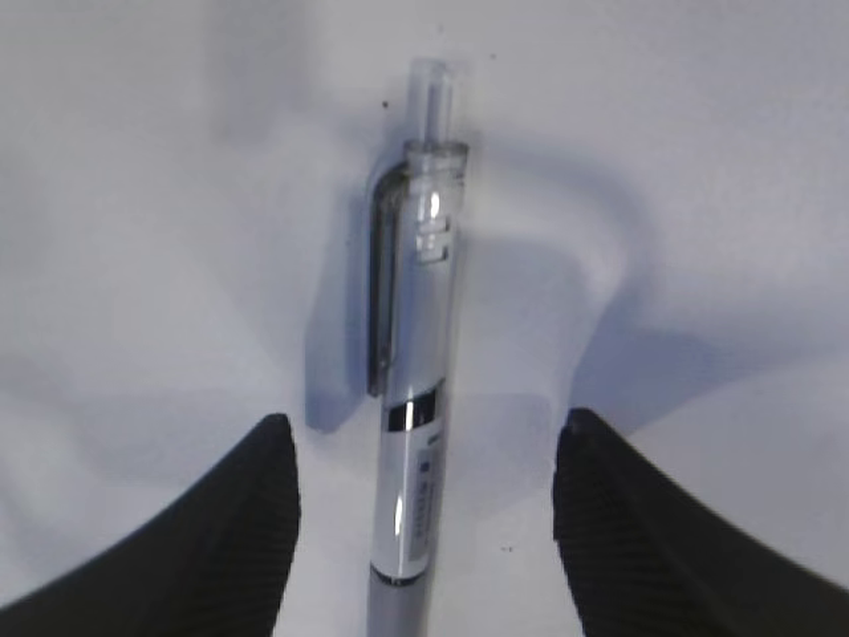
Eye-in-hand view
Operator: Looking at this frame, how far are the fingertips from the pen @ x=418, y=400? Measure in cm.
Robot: 0.8 cm
